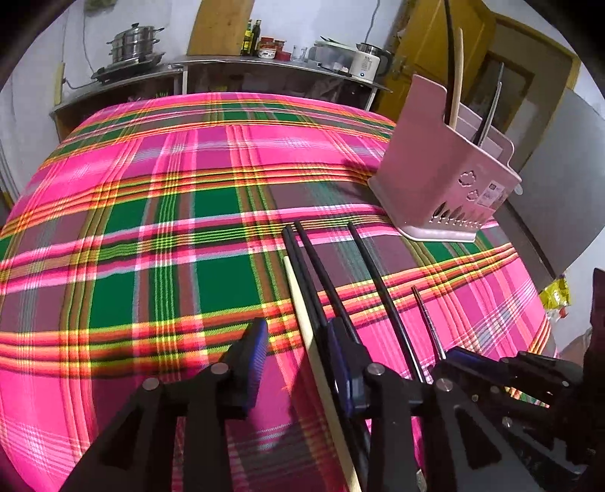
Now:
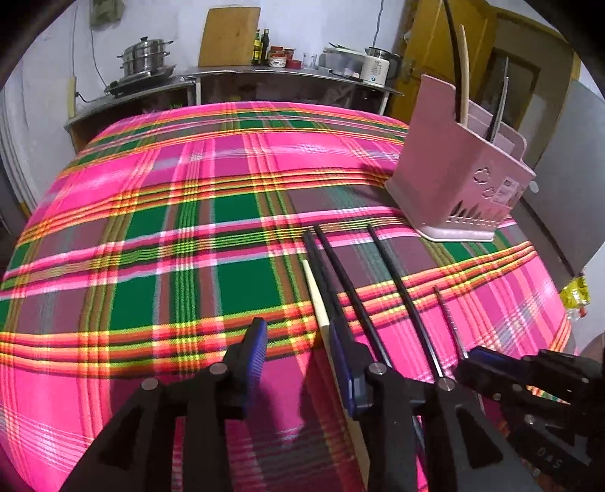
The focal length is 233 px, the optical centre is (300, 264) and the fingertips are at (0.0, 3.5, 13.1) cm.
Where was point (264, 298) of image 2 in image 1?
[243, 296]
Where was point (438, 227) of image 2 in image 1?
[420, 227]
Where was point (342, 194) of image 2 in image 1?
[324, 191]
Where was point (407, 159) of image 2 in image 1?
[393, 157]
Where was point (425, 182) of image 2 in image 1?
[409, 181]
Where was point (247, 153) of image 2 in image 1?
[230, 146]
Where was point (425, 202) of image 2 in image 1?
[408, 202]
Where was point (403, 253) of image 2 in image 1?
[383, 252]
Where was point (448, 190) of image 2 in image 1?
[433, 191]
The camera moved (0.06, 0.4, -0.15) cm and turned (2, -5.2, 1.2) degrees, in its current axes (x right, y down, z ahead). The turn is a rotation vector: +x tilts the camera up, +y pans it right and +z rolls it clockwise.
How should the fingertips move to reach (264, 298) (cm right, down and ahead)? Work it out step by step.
Same point in image 1: (243, 296)
Lens distortion: small
Without the rotation = (243, 296) rotated by (-2, 5.2, -1.2) degrees = (265, 305)
Parallax in y = 305 - 298 = 7 px, too small to triangulate
Depth by eye ~ 14.0 cm
Right of the camera = (x - centre x) * depth / focal length = (264 - 300) * 14.0 / 233 = -2.2 cm
Down from the camera = (y - centre y) * depth / focal length = (298 - 264) * 14.0 / 233 = 2.0 cm
Offset = (right, down, depth) - fingertips = (-2.2, 2.0, 14.0) - (0.0, 3.5, 13.1) = (-2.2, -1.5, 0.9) cm
Between the fingers? maybe
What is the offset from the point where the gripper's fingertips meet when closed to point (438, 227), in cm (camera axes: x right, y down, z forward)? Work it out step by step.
Same point in image 1: (420, 227)
Lens distortion: too large to triangulate
Depth by eye ~ 19.2 cm
Right of the camera ~ 13.2 cm
Down from the camera ~ -3.6 cm
Offset = (right, down, depth) - fingertips = (13.2, -3.6, 19.2) - (0.0, 3.5, 13.1) = (13.2, -7.1, 6.1) cm
Between the fingers? no
